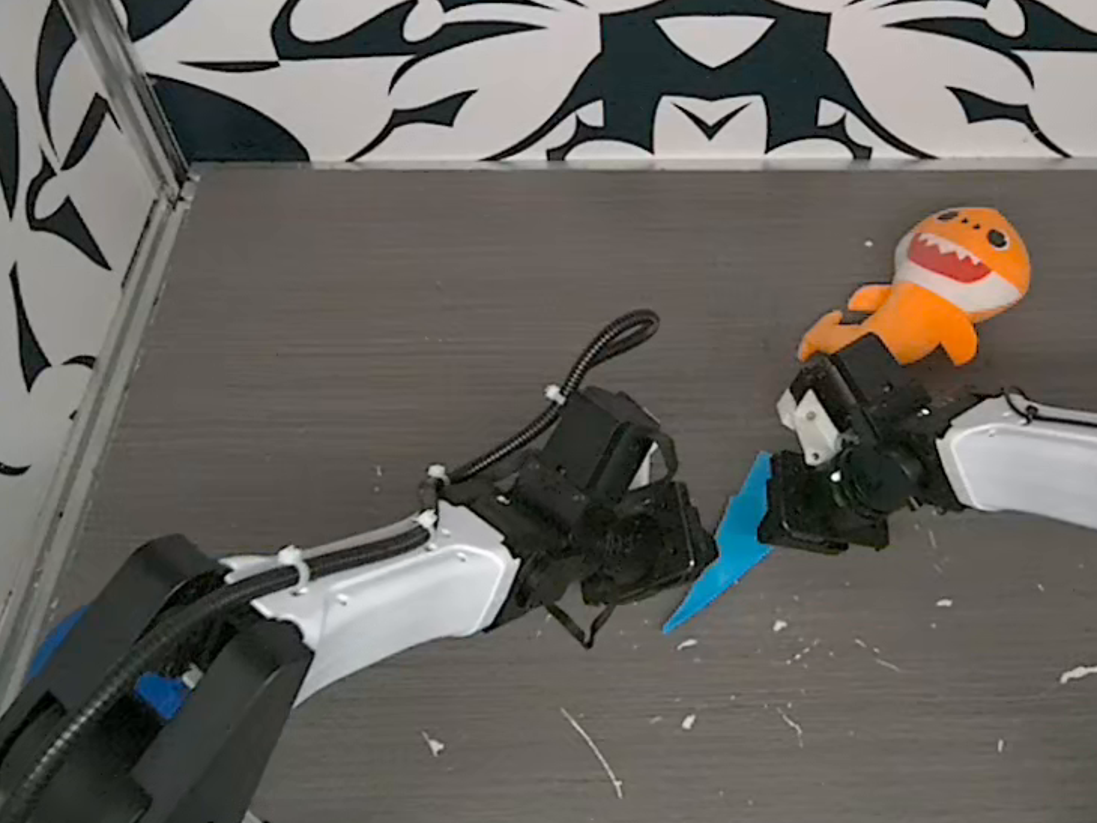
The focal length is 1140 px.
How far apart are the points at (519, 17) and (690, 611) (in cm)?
60.6
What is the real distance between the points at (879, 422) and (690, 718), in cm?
27.8
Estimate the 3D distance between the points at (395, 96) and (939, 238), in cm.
58.6
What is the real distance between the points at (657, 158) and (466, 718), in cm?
64.9
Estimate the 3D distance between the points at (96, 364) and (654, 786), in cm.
70.5
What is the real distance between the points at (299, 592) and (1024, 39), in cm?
94.3
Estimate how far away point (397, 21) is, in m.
1.15
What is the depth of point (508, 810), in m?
0.83
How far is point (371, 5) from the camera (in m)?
1.14
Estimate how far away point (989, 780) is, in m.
0.84
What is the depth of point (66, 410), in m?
1.10
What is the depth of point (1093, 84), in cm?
121.4
